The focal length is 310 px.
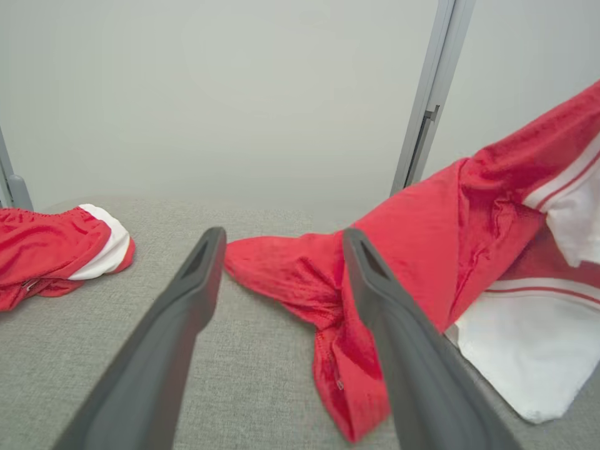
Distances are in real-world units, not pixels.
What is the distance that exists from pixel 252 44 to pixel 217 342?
59.7 centimetres

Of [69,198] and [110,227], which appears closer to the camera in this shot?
[110,227]

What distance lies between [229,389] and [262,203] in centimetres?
58.5

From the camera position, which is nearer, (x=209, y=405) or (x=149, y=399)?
(x=149, y=399)

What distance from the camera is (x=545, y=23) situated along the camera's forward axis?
23.00 inches

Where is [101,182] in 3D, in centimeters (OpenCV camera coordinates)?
(-51.0, -11.0, 76.0)

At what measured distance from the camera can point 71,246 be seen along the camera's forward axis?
0.271 m

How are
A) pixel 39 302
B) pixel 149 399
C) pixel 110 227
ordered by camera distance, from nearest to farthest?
pixel 149 399 < pixel 39 302 < pixel 110 227

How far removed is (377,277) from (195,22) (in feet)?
2.305

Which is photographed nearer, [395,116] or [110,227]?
[110,227]

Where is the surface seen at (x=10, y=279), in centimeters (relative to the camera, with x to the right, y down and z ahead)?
(-23.3, 4.4, 23.4)

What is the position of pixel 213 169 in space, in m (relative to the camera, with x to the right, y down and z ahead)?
(-0.213, -0.136, 0.740)

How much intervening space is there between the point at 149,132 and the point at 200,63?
0.202 meters

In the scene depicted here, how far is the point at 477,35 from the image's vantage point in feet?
1.969

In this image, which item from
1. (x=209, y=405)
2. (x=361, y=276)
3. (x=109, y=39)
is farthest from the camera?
(x=109, y=39)

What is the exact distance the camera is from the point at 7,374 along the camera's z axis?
0.643 feet

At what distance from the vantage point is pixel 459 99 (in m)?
0.660

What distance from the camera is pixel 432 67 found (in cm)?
63.2

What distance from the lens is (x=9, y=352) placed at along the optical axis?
20.9 centimetres

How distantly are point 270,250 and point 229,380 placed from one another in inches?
4.91

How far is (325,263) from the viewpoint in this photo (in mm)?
265

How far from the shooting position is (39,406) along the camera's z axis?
18.2 cm

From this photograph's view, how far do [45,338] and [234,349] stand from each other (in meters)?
0.143
